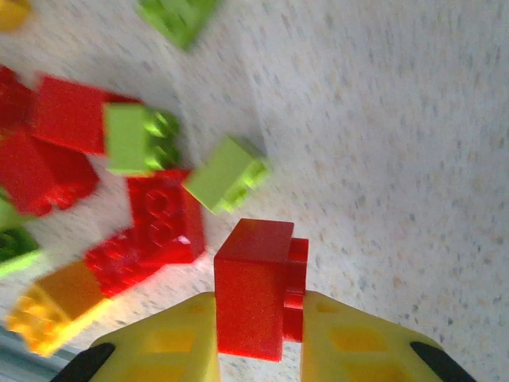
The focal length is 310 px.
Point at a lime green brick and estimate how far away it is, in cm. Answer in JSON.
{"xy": [235, 169], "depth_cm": 13.6}
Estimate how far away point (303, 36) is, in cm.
15.2
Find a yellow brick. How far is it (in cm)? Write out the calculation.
Position in the image: (62, 302)
Endpoints: (34, 282), (77, 333)
Apparent size = √((77 - 34)² + (333 - 282)²) = 67 px
Actual size ≈ 3.6 cm
Depth = focal length · actual size / apparent size = 310 · 3.6 / 67 = 16.7 cm
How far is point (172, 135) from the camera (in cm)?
16.7
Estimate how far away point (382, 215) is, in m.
0.157
